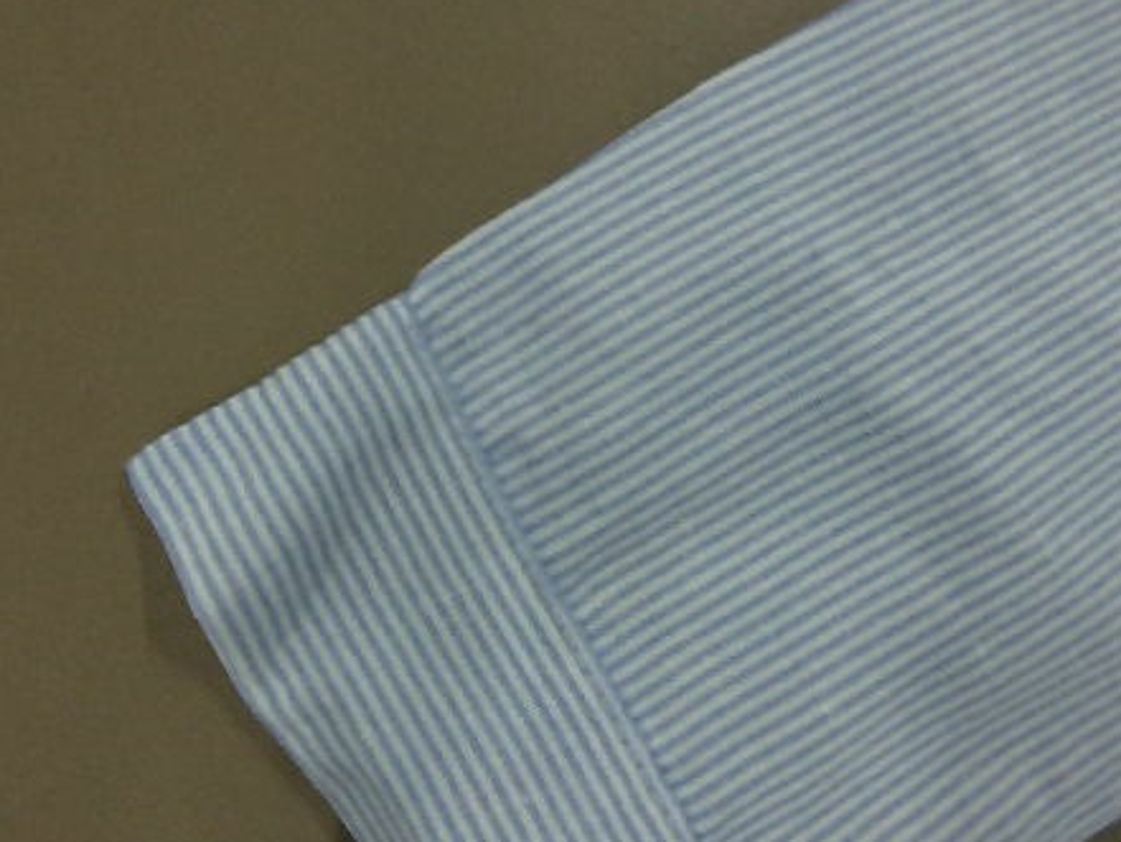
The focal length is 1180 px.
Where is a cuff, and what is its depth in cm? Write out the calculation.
Location: (446, 703)
Endpoints: (316, 780), (578, 639)
Size in the image = sqrt((578 - 316)**2 + (780 - 639)**2) = 298 px
Physical size ~ 4.0 cm
Depth = focal length * physical size / size in the image = 1180 * 4.0 / 298 = 15.8 cm
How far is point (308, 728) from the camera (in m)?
0.160
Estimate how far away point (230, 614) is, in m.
0.157
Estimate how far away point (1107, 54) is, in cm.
18.7
